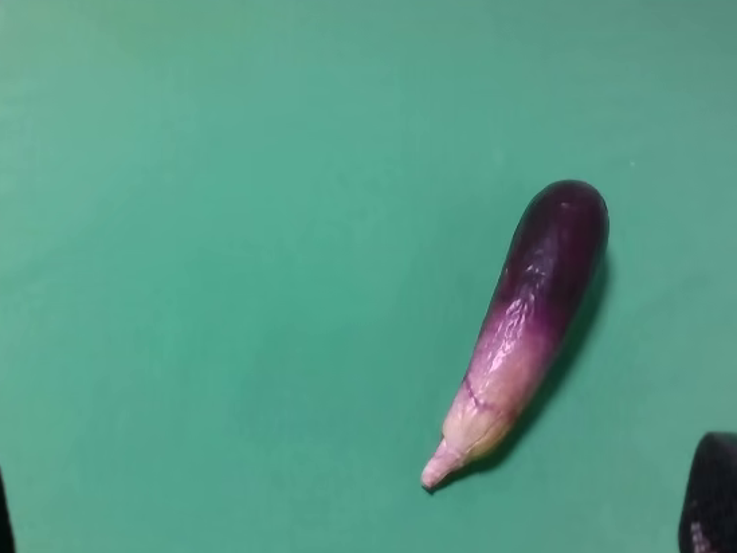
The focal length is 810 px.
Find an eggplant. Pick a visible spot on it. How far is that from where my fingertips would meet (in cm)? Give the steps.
Where the fingertips would meet: pixel (336, 505), depth ≈ 12.4 cm
Eggplant: pixel (556, 251), depth ≈ 36.9 cm
Ahead = object depth − fingertip depth = 36.9 − 12.4 = 24.5 cm
Right of the fingertips ≈ 10.6 cm
Down from the fingertips ≈ -5.5 cm
Total distance = √(ahead² + right² + down²) = √(24.5² + 10.6² + (-5.5)²) = 27.3 cm
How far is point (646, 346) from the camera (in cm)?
39.4
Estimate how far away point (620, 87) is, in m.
0.482
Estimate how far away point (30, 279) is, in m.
0.392
